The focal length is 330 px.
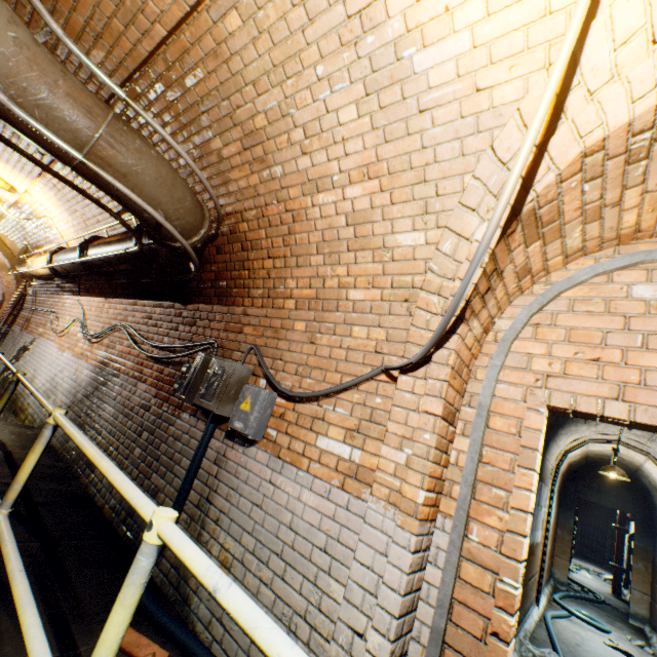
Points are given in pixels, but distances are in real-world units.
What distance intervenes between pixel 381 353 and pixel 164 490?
254 centimetres

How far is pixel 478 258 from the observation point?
150 cm

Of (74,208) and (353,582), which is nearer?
(353,582)

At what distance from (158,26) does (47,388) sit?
684cm

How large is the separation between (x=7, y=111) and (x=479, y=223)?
2598 mm

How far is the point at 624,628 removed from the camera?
20.7 feet

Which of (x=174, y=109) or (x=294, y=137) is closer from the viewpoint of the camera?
(x=294, y=137)

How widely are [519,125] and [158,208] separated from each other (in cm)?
228

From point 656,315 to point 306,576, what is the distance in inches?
97.3

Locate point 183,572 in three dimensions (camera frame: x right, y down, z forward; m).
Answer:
(-1.16, 1.94, 2.62)

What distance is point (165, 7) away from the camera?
6.99 feet

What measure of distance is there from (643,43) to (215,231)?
3.11 meters

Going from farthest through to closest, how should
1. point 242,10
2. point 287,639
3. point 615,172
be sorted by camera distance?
point 242,10 > point 615,172 > point 287,639

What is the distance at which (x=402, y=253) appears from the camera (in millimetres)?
2211

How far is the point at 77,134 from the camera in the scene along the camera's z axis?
75.2 inches

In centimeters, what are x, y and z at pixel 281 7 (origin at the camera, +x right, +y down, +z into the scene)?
(-28, -191, 195)

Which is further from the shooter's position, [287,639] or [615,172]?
[615,172]

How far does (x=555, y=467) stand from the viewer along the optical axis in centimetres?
596

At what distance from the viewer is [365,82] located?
1.97 metres

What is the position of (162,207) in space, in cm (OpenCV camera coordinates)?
(-119, -87, 237)

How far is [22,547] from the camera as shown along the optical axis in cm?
257

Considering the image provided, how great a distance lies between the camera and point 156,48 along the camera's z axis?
2.56 meters

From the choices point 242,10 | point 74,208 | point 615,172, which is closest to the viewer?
point 615,172
